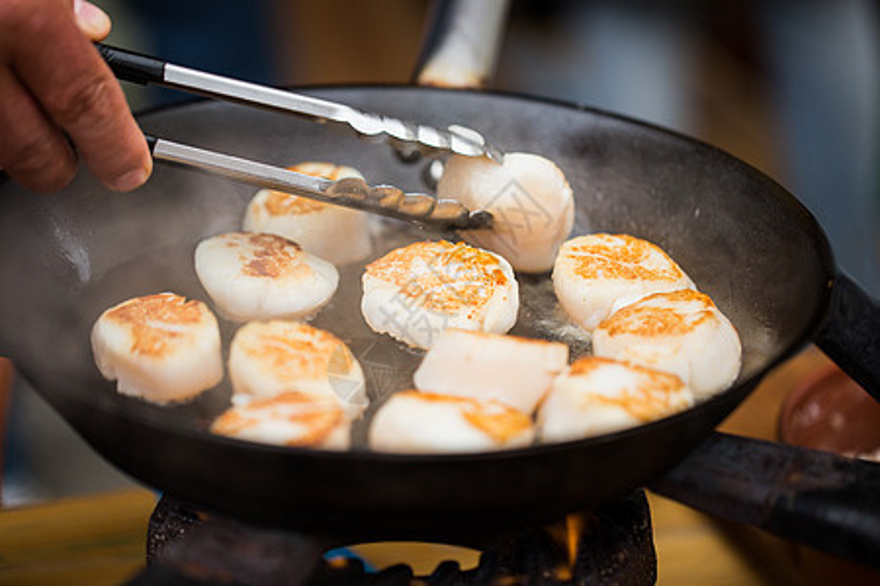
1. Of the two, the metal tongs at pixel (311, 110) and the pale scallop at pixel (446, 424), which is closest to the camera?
pale scallop
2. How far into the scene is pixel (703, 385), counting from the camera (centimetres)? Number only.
44.3
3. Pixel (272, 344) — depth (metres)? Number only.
0.442
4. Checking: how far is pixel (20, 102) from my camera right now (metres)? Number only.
0.420
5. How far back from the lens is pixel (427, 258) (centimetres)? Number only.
48.9
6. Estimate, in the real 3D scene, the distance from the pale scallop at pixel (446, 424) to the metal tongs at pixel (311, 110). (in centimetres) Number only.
13.6
